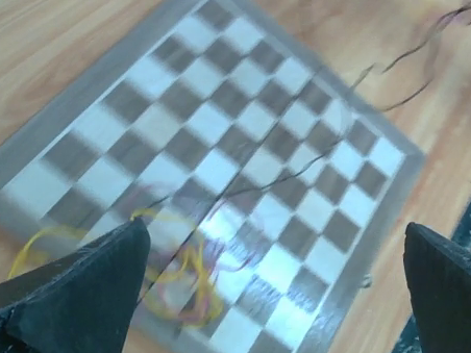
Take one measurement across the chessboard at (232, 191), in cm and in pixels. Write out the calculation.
True span ≈ 28.7 cm
Opposite edges: (77, 79), (361, 285)
Span in the image = √((361 − 77)² + (285 − 79)²) = 351 px
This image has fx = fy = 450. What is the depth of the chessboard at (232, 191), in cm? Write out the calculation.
Distance from the camera = focal length × true span ÷ span in the image = 450 × 28.7 ÷ 351 = 36.8 cm
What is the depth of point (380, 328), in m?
0.41
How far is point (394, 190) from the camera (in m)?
0.43
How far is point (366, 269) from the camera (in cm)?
39.7
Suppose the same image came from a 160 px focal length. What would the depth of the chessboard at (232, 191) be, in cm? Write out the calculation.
Distance from the camera = focal length × true span ÷ span in the image = 160 × 28.7 ÷ 351 = 13.1 cm
